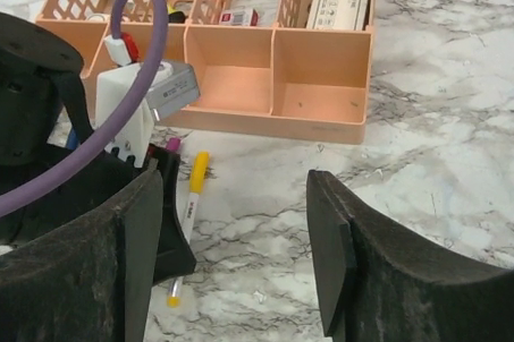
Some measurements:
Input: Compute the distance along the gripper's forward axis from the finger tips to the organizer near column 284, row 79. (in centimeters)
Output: ~23.4 cm
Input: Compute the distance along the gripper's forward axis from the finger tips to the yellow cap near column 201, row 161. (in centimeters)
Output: ~16.5 cm
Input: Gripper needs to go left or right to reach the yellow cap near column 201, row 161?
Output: left
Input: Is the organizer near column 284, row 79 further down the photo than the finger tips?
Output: no
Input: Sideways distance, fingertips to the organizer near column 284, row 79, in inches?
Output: right by 1.5 in
